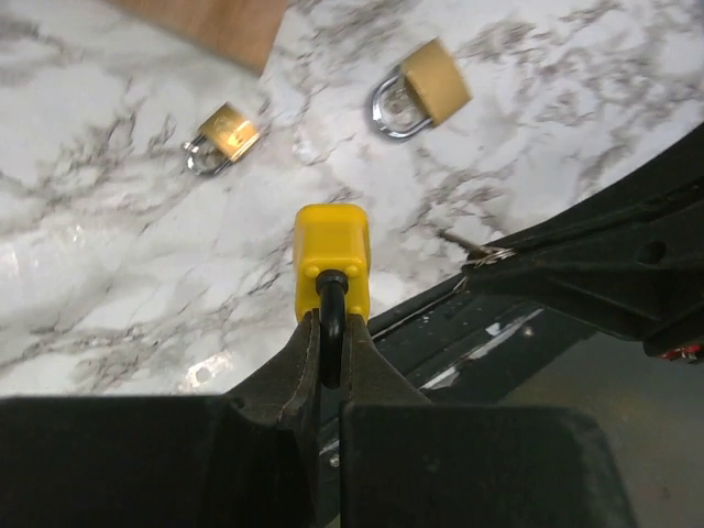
Query: In this picture, how far from the camera is the spot at x=216, y=232 (mm)?
Result: The depth is 341 millimeters.
Query: Give me the range from the camera to the spot at x=12, y=166. Give it in mm.
Result: The depth is 291 millimeters.
Query: From this vantage point, how far off is the spot at x=97, y=168 (mm)?
Result: 309 millimeters or so.
Query: What distance separates the spot at x=459, y=172 from the camera (mm)?
Result: The depth is 426 millimeters.
Query: From the camera's point of view, which is nearer: the spot at x=202, y=386 or the spot at x=673, y=377?
Result: Going with the spot at x=202, y=386.
Query: Work out how far the spot at x=277, y=138 is from the camera's viewpoint. Give it in mm.
Result: Roughly 358 millimeters from the viewpoint.
